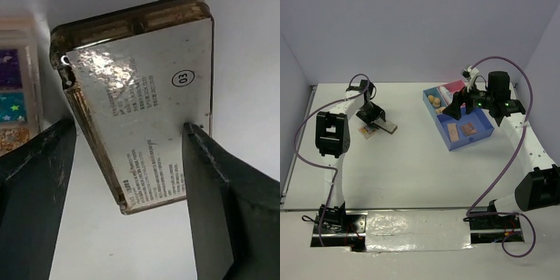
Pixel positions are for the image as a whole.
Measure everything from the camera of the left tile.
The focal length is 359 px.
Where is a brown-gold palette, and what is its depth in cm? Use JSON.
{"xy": [144, 95], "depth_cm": 12.6}
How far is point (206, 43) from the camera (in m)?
0.11
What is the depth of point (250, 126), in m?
0.18
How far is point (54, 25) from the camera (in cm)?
11.0
